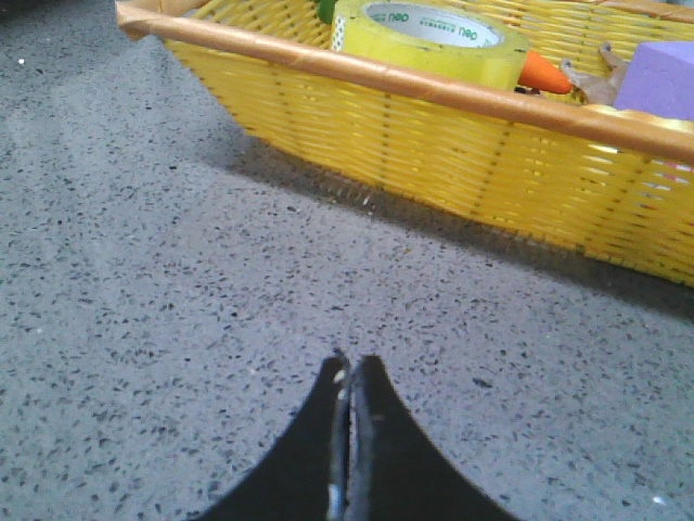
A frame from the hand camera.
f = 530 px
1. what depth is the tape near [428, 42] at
0.267 metres
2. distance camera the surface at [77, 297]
0.176 metres
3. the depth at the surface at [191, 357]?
0.164 metres
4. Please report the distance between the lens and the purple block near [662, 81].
0.294 metres
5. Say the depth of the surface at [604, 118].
0.171 metres
